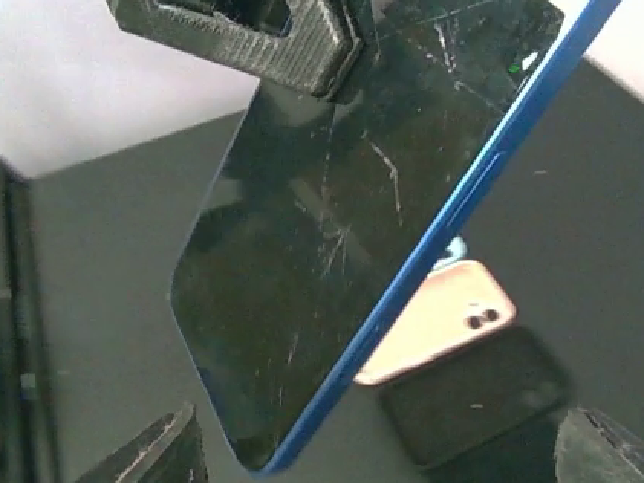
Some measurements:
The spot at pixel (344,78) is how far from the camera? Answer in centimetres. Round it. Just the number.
13
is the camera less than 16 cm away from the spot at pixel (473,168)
Yes
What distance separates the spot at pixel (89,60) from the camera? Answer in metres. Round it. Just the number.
0.72
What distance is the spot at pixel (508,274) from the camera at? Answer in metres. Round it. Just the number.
0.55
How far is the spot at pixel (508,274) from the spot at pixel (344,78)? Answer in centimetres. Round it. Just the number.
46
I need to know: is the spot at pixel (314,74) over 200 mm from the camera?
No
